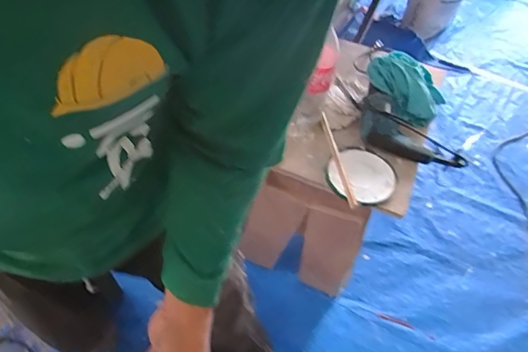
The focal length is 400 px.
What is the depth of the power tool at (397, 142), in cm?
102.0
